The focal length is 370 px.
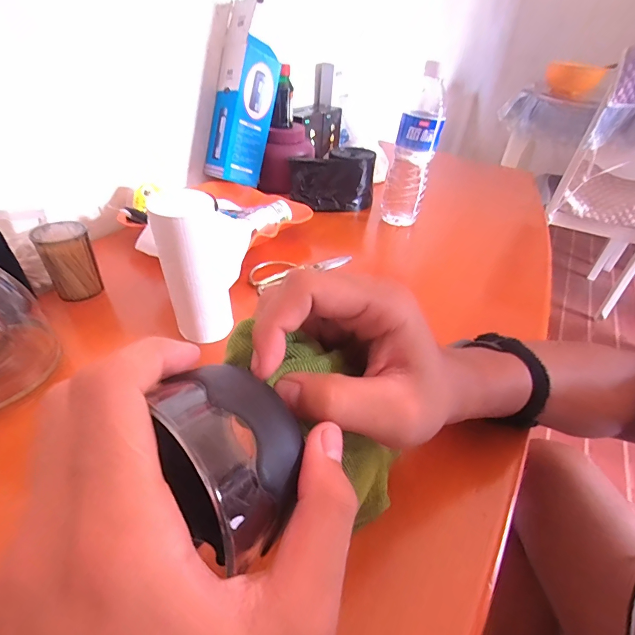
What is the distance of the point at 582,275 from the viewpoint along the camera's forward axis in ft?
6.651

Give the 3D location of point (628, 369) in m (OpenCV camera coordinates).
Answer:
(0.264, 0.044, 0.313)

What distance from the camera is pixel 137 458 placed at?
0.101 metres

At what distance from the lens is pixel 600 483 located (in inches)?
15.73

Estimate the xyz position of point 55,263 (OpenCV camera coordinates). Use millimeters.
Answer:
(-266, -55, 375)

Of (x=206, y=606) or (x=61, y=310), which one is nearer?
(x=206, y=606)

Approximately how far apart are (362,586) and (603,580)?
26.7cm

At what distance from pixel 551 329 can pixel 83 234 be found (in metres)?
1.791

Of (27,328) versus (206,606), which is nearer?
(206,606)

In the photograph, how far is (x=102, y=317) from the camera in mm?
443

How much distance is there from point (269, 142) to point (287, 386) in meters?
0.607

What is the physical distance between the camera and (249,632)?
99 mm

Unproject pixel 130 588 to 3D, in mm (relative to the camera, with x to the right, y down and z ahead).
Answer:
(-45, 65, 89)

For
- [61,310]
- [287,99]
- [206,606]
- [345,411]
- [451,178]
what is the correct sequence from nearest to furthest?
[206,606], [345,411], [61,310], [287,99], [451,178]

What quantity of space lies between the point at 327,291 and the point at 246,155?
54.8 centimetres

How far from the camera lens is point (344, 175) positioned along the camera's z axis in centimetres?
61.9

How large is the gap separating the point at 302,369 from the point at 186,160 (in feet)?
1.883

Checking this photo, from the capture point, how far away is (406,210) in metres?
0.629

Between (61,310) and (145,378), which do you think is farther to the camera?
(61,310)

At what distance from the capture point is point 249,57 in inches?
22.32

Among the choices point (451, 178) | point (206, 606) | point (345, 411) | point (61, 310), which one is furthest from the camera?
point (451, 178)

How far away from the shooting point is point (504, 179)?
91.8 cm

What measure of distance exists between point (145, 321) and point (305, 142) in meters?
0.455
